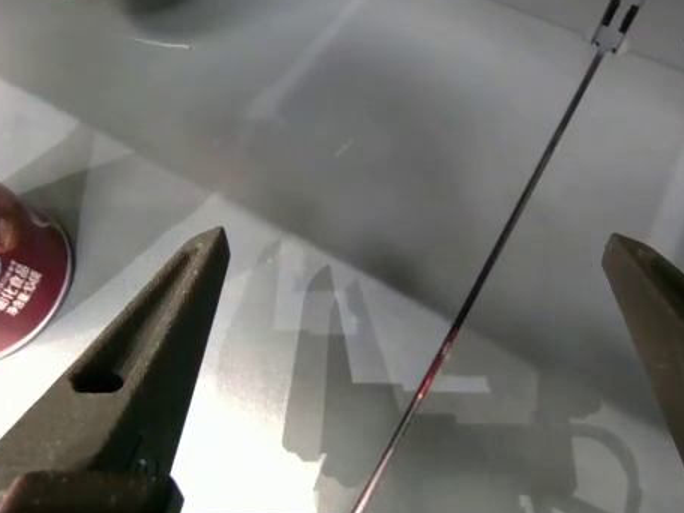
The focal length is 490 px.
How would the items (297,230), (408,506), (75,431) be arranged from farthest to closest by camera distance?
1. (297,230)
2. (408,506)
3. (75,431)

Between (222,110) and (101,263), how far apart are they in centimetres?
9.3

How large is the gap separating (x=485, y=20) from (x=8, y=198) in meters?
0.234

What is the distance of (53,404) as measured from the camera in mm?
76

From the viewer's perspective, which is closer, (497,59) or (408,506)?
(408,506)

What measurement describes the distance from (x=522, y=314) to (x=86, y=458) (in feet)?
0.559

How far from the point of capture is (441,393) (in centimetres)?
18.6

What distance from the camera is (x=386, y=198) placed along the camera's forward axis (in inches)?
8.87

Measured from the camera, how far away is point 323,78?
10.18 inches

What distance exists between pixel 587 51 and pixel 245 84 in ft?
0.580

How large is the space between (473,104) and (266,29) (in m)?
0.119

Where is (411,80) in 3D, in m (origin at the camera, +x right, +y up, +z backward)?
(0.037, 0.092, -0.255)

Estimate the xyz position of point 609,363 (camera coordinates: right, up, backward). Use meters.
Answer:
(0.107, -0.043, -0.187)

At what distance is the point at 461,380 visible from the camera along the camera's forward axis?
0.617 ft

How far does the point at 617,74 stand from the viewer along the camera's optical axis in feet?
0.798

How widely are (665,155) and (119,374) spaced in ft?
0.828

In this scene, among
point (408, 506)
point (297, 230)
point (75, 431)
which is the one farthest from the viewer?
point (297, 230)

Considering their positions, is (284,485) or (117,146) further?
(117,146)

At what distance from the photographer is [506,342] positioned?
19.3 cm

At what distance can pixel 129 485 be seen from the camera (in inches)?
2.53

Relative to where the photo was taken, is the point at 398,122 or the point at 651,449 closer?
the point at 651,449

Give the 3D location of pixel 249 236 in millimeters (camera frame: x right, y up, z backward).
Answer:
(-40, 9, -220)

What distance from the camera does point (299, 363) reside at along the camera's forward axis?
194 millimetres
